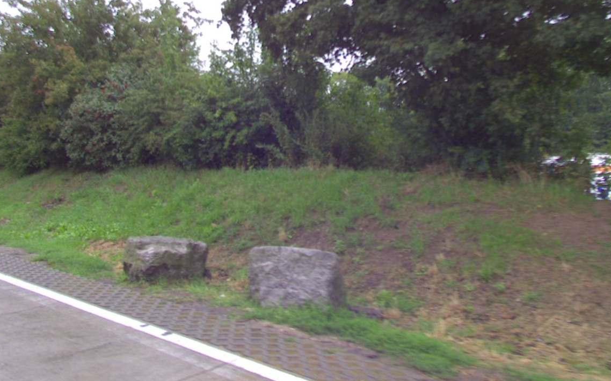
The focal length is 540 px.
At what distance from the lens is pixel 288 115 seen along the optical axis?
12859 millimetres

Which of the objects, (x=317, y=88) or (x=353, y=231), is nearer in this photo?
(x=353, y=231)

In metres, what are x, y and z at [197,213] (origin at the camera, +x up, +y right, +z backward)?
(-0.43, -2.12, -10.43)

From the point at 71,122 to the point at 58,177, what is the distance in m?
2.66

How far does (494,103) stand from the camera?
830 cm

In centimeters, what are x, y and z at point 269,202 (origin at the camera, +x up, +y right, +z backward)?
(-21, -67, -972)

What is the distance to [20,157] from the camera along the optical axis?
16.6 meters

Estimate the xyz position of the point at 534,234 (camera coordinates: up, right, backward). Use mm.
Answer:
(-525, 2854, -6968)

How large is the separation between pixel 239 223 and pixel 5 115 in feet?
45.5

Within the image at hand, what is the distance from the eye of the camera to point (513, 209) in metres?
7.68

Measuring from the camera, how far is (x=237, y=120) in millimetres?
12535

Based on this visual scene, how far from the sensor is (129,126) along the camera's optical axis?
1439 cm

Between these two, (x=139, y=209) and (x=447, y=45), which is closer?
(x=447, y=45)

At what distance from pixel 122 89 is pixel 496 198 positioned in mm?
11294

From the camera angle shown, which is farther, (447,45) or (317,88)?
(317,88)

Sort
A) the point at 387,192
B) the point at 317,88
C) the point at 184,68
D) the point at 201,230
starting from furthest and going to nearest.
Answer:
1. the point at 184,68
2. the point at 317,88
3. the point at 201,230
4. the point at 387,192

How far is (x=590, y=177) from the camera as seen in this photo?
811 cm

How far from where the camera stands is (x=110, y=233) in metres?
10.7

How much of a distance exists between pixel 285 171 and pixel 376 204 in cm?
309

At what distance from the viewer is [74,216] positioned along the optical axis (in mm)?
12368

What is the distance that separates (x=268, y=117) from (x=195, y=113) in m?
1.69

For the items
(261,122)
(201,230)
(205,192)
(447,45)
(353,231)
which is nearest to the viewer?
(447,45)

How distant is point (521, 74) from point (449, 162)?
223 centimetres
